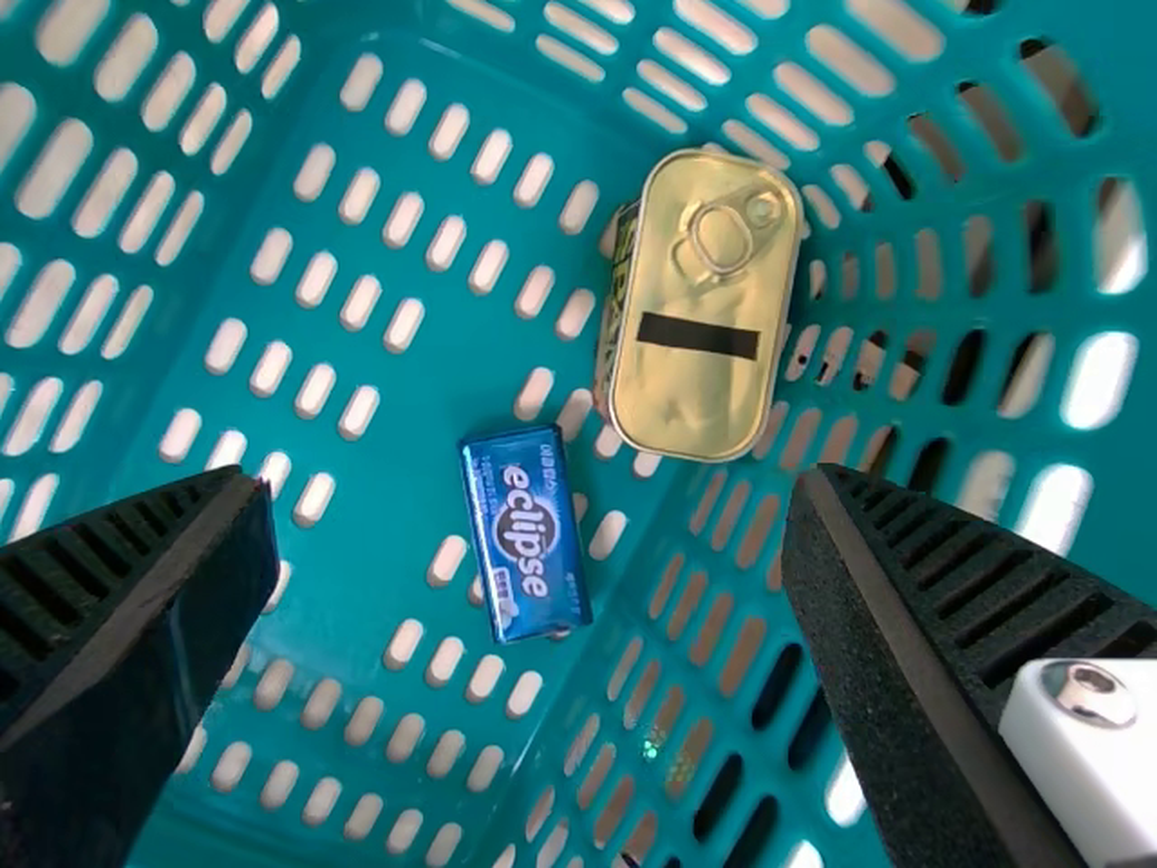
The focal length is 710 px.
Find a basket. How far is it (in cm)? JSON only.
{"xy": [302, 230], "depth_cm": 26.0}
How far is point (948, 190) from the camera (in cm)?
19.1
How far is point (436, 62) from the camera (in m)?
0.262
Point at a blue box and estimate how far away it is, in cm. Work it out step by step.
Pixel: (528, 543)
Edge pixels: (507, 435), (544, 633)
Apparent size = √((544 - 507)² + (633 - 435)²) = 201 px
Real size ≈ 7.6 cm
Distance = focal length · real size / apparent size = 710 · 7.6 / 201 = 26.8 cm
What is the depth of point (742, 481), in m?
0.247
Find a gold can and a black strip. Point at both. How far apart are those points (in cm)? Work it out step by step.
Gold can: pixel (709, 235), depth ≈ 23.7 cm
Black strip: pixel (677, 333), depth ≈ 23.8 cm
Gap in the image plane ≈ 3.5 cm
Depth gap = 23.8 - 23.7 = 0.1 cm
Distance = √(gap in the image plane² + depth gap²) = √(3.5² + 0.1²) = 3.5 cm
